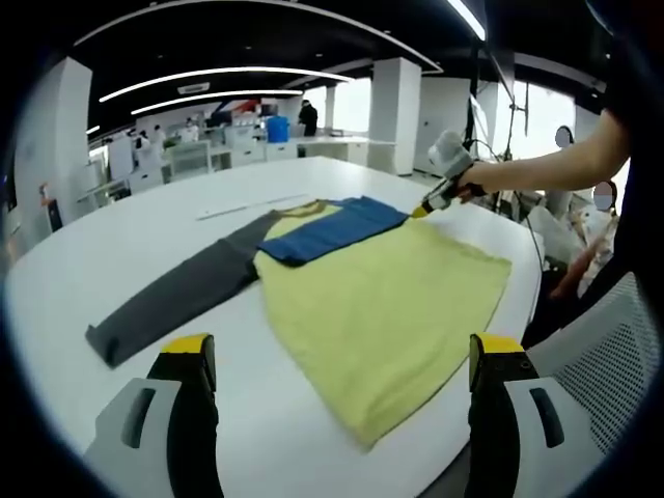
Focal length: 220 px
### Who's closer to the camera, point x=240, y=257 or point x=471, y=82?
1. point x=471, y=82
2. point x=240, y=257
2

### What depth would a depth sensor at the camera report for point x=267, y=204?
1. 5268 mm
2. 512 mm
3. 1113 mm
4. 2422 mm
2

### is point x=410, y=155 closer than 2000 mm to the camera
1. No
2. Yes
1

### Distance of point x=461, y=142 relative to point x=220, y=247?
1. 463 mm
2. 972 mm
1

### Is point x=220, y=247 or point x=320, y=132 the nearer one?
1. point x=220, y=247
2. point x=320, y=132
1

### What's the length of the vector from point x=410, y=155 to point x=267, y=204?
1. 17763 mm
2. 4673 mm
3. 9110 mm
2

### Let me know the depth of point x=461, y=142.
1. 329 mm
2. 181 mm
1

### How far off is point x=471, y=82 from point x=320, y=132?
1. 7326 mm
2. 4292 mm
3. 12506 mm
2

